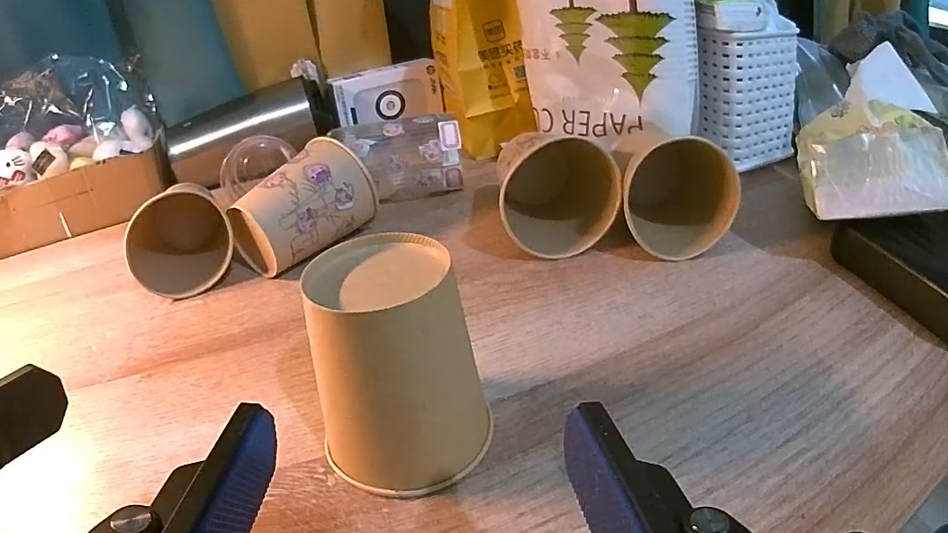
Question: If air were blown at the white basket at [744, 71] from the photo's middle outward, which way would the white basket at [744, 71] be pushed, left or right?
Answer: Right

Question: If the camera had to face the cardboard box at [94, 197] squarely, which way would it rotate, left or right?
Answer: Left

